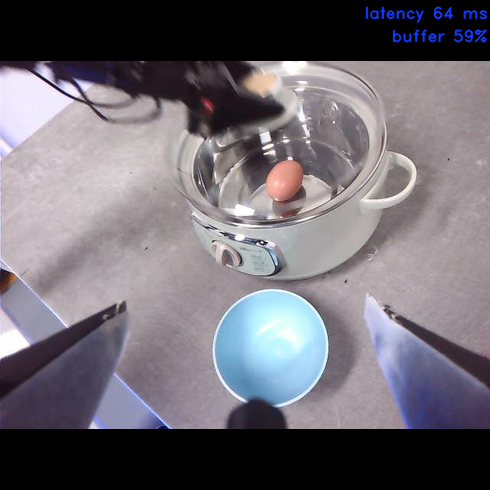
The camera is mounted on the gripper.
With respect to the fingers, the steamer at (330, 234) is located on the right.
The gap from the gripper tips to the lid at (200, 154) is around 34.5 centimetres.
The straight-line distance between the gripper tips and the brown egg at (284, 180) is 31.5 centimetres.
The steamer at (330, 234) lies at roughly 35.6 centimetres from the camera.
